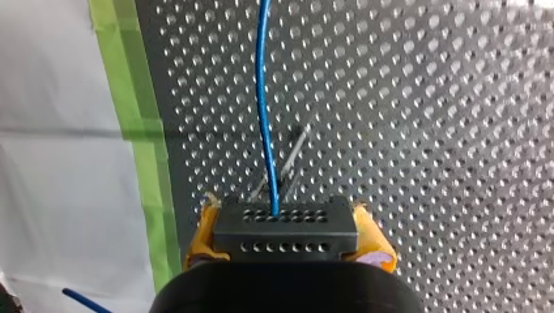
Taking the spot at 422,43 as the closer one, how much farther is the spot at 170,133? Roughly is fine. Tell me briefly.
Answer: The spot at 170,133 is 3 in farther back.
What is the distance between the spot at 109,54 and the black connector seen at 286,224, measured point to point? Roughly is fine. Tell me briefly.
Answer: I'd say 14 in.
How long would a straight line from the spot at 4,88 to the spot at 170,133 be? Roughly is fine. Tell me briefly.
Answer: 8 in
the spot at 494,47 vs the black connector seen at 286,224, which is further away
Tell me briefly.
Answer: It's the spot at 494,47.
